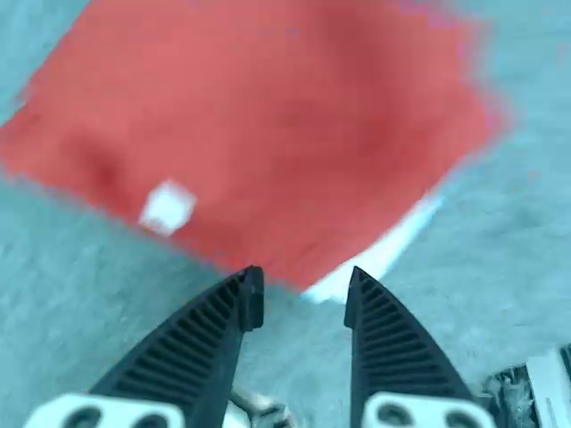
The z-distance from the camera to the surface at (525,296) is 29 centimetres.
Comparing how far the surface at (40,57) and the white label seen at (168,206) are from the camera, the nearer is the white label seen at (168,206).
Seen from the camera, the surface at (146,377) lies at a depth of 8 centimetres.
